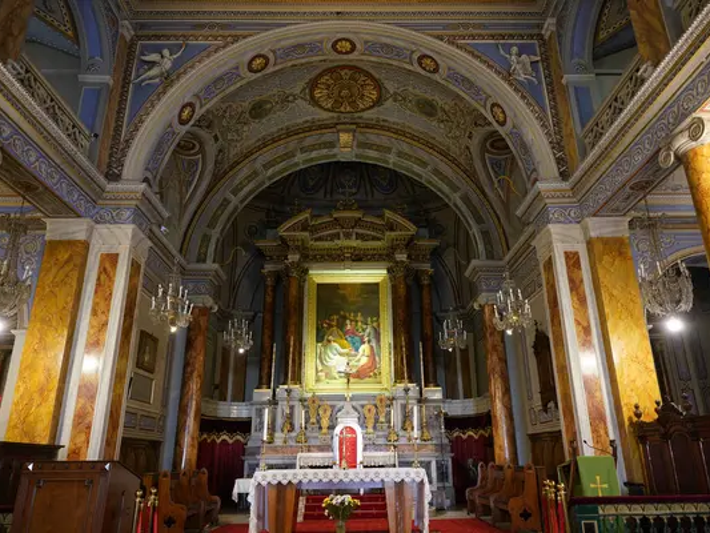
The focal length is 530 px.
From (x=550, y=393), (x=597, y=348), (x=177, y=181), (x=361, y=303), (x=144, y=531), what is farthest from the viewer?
(x=361, y=303)

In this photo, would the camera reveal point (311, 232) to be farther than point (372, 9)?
Yes

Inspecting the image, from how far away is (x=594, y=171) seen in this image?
6960 mm

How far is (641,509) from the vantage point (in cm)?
469

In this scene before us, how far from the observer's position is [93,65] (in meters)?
8.09

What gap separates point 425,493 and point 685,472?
294 cm

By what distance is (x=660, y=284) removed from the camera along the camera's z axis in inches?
256

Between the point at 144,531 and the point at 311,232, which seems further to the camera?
the point at 311,232

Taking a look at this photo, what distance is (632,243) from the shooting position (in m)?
7.60

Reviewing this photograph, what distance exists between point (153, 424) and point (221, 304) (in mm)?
4752

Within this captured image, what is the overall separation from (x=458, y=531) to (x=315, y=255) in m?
7.75

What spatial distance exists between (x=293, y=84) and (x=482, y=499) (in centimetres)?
842

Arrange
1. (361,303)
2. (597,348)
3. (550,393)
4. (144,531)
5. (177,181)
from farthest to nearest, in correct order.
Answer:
(361,303), (177,181), (550,393), (597,348), (144,531)

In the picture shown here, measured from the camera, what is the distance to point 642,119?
5780 millimetres

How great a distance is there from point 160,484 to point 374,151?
8.23 m

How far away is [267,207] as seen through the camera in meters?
15.2

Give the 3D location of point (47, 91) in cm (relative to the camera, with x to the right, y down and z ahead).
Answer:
(-375, -214, 655)

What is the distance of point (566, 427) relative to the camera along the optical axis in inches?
273

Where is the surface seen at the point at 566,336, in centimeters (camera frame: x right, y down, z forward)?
(283, 93, 701)

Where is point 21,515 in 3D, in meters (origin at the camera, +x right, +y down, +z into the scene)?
(-2.71, 2.02, 4.38)

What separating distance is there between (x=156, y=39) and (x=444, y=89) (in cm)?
518

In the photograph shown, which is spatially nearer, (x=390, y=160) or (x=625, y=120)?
(x=625, y=120)

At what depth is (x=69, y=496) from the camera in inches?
177
